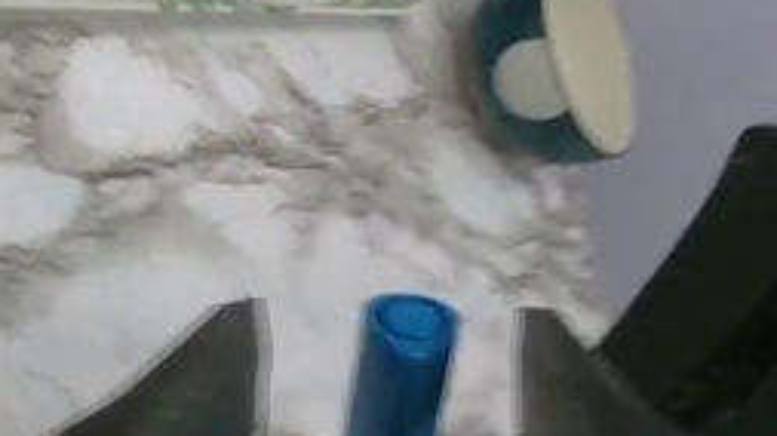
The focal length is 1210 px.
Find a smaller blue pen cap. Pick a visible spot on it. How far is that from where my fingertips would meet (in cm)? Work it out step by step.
Where the fingertips would meet: pixel (389, 341), depth ≈ 14.9 cm
Smaller blue pen cap: pixel (409, 336), depth ≈ 14.3 cm
Forward = object depth - fingertip depth = 14.3 - 14.9 = -0.6 cm
Right of the fingertips ≈ 0.3 cm
Down from the fingertips ≈ -0.1 cm
Straight-line distance = √(forward² + right² + down²) = √((-0.6)² + 0.3² + (-0.1)²) = 0.7 cm
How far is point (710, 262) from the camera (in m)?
0.188
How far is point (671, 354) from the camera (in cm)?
18.7
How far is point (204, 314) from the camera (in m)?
0.429
